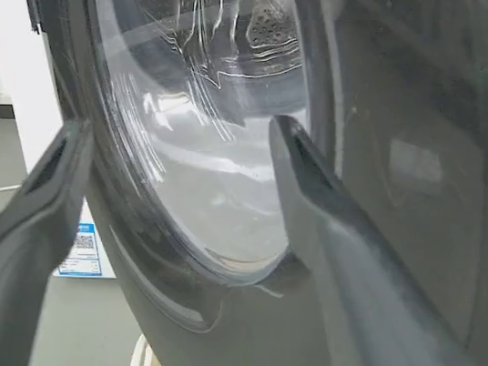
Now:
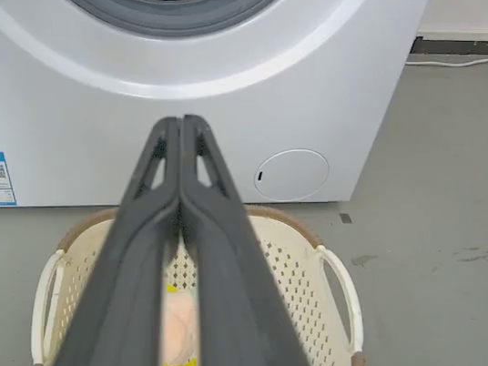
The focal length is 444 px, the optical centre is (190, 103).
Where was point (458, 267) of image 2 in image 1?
out of view
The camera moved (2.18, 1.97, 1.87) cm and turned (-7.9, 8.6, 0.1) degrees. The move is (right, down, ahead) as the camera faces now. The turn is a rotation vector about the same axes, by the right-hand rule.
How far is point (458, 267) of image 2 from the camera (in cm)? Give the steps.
Same point in image 1: out of view, so can't triangulate
Estimated depth ≈ 66.0 cm
